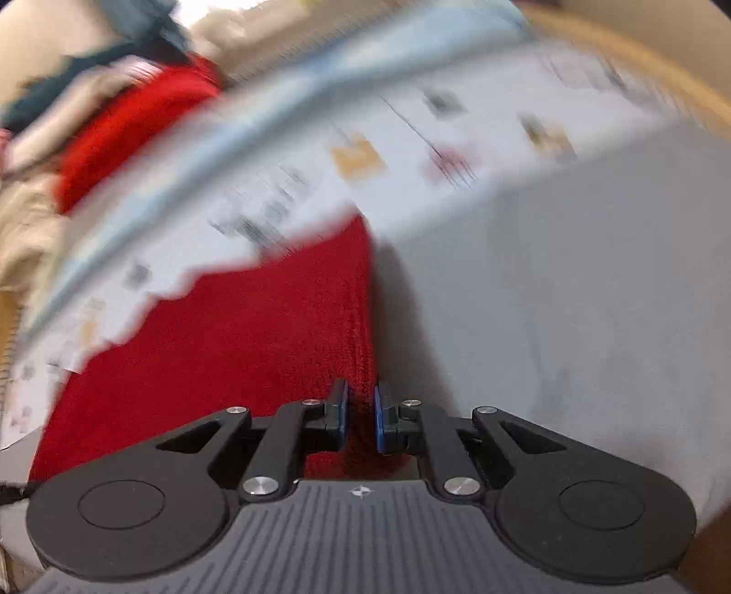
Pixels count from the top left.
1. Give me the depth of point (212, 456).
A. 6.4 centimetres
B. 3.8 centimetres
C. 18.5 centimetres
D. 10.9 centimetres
A
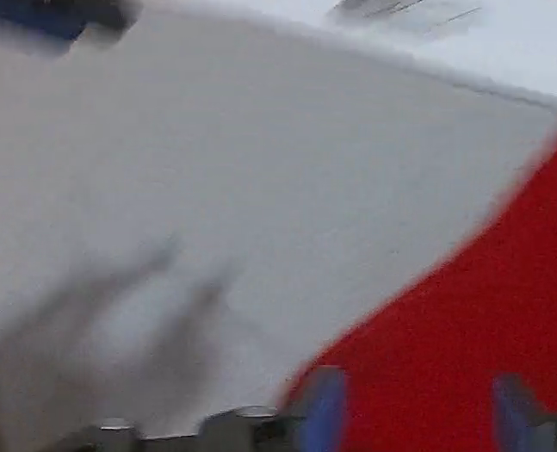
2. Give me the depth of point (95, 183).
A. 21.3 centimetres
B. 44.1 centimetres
B
